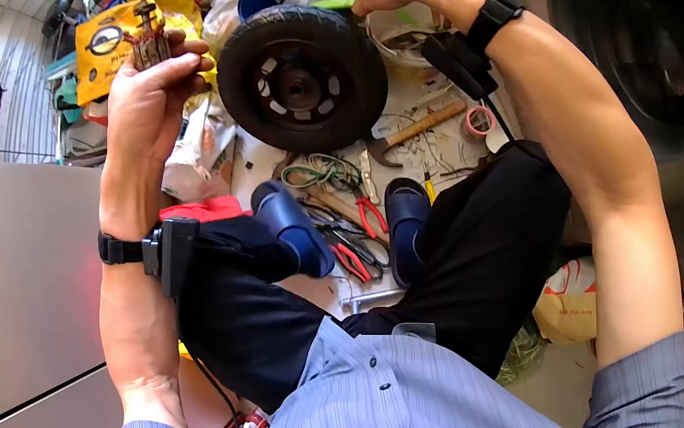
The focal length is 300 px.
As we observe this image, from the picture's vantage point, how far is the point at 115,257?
0.206m

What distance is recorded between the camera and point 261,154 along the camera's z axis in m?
0.856

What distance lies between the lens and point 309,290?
2.685 ft

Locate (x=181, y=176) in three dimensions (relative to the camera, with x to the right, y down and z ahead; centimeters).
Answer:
(-43.2, -11.1, 73.7)

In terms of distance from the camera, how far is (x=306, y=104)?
0.673 meters

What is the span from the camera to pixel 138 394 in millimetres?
207

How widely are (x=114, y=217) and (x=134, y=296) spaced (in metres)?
0.073

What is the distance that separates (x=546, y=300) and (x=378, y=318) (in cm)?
44.2

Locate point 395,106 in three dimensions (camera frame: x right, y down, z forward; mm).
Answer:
(144, -295, 781)

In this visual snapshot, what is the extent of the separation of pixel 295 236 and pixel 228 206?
24.2cm

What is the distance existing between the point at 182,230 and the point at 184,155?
1.778 feet

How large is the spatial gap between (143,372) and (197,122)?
2.095 feet

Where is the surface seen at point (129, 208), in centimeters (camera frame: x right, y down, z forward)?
(-17.8, -1.0, 21.1)

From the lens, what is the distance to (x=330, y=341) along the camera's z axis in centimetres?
37.8

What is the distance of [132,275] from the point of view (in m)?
0.213

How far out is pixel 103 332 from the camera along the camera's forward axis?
21.3 centimetres

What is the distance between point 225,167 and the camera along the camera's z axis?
83.1 centimetres
